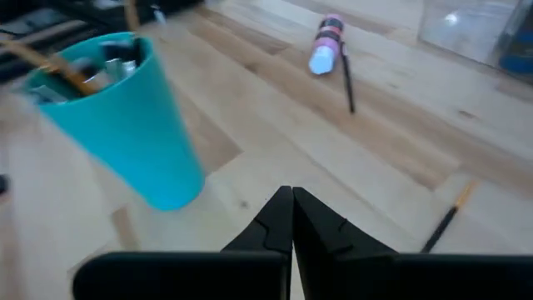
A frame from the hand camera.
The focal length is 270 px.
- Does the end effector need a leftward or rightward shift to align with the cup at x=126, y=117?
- Easy: left.
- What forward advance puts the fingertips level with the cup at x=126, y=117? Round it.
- 6 centimeters or so.
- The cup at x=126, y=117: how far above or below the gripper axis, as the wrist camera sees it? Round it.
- Target offset 2 centimeters up.
